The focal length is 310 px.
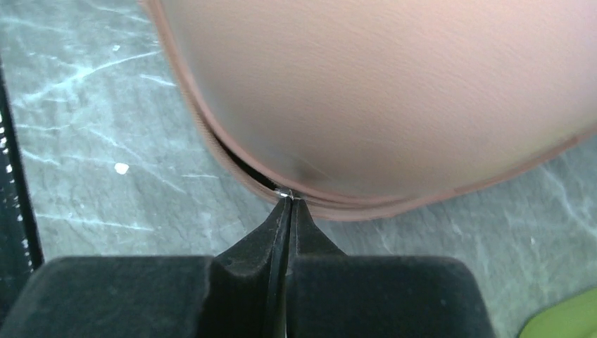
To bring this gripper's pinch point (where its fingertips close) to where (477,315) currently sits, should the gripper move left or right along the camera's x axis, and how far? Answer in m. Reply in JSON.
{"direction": "right", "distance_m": 0.023}

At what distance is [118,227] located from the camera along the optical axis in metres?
0.253

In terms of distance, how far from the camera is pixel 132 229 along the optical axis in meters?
0.254

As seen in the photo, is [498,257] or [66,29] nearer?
[66,29]

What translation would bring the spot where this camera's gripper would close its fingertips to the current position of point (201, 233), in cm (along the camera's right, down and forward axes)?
(-8.2, 3.8, 11.2)

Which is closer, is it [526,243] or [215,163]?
[215,163]

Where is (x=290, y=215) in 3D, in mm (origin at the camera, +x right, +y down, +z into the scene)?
(-5, 19, 118)

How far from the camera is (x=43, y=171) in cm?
24.7

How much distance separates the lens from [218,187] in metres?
0.266

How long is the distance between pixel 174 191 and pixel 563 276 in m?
0.388

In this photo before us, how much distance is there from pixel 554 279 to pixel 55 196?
469 millimetres

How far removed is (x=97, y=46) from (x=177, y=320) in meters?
0.306

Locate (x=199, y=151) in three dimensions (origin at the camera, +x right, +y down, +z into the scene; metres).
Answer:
(-0.091, -0.014, 0.265)

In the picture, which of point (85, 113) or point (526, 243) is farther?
point (526, 243)

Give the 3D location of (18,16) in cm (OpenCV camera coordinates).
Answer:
(-23.6, -12.5, 25.1)

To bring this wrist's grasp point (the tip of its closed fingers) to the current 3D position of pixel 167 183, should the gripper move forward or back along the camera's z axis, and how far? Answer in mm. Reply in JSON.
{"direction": "forward", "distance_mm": 111}

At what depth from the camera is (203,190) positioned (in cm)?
26.4

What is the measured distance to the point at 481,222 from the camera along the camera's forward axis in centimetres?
29.8

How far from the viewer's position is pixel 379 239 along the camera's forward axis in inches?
11.14

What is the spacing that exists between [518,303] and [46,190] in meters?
0.441

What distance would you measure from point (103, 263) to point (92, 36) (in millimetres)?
302

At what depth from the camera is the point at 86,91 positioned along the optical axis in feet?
0.837

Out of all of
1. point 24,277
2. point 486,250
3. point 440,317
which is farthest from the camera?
point 486,250

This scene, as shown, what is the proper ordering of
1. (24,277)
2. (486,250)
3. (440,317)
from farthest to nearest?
1. (486,250)
2. (24,277)
3. (440,317)

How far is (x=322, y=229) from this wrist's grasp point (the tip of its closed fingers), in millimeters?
134

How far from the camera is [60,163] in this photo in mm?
249

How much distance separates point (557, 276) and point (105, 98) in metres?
0.460
